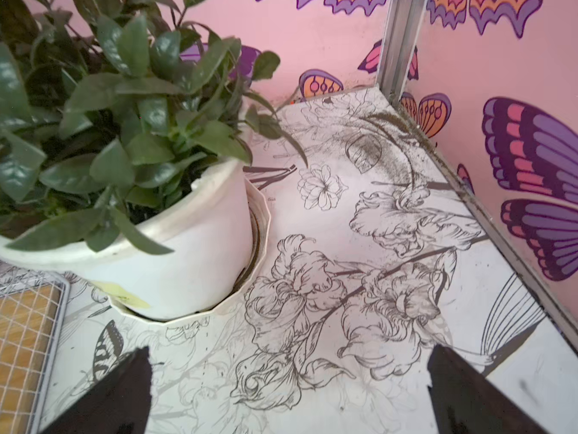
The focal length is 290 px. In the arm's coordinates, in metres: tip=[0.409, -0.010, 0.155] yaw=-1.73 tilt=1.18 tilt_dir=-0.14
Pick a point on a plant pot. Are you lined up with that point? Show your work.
Plant pot: at (172, 285)
Going straight down, the gripper lands at: (300, 422)
Offset right in the picture ≈ -0.083 m
Offset up in the picture ≈ 0.065 m
Picture right, in the arm's axes = (cos(yaw), sin(yaw)) = (cos(-1.73), sin(-1.73)) = (-0.159, -0.987)
Picture up, in the arm's axes = (-sin(yaw), cos(yaw)) = (0.987, -0.159)
Move = offset right * picture right + offset up * picture up = -0.083 * (-0.159, -0.987) + 0.065 * (0.987, -0.159) = (0.077, 0.072) m
Target = tip + move = (0.409, -0.010) + (0.077, 0.072) = (0.486, 0.062) m
Length of the move = sqrt(0.077^2 + 0.072^2) = 0.105 m
Lined up (within 0.02 m)? 0.105 >= 0.02, so no
